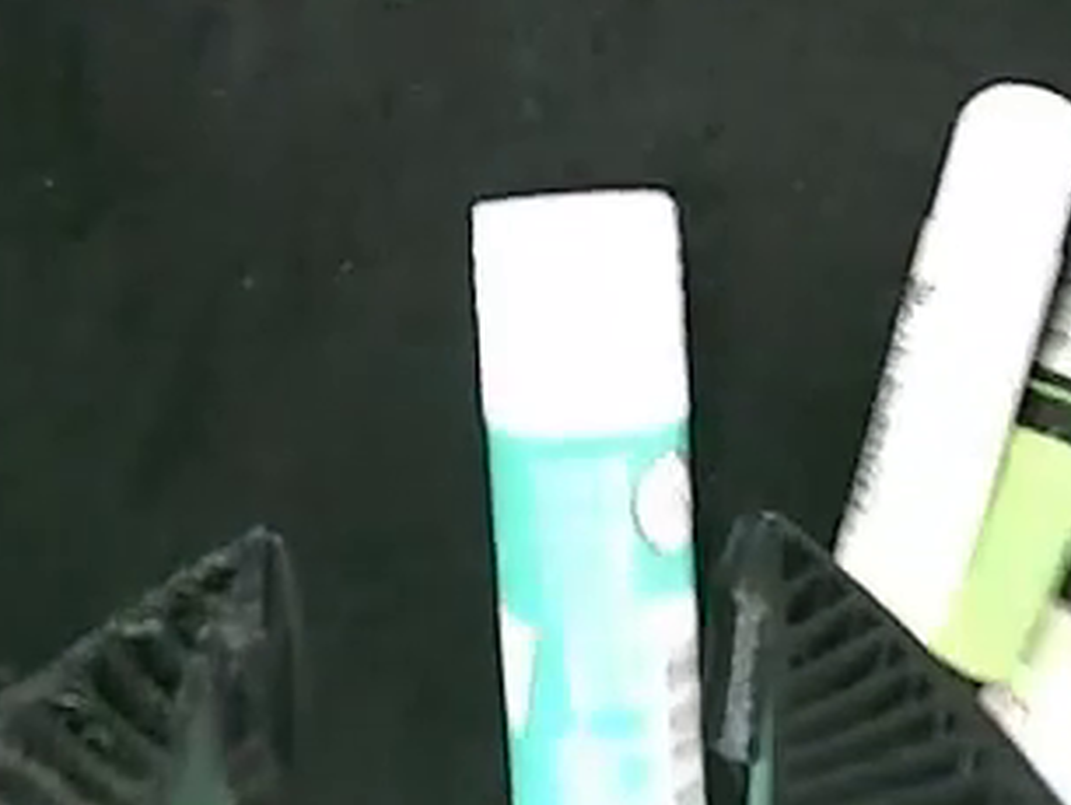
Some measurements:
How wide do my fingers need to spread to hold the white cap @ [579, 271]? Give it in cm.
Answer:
I'd put it at 2.0 cm.
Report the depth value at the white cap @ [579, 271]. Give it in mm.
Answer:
Estimated at 148 mm.
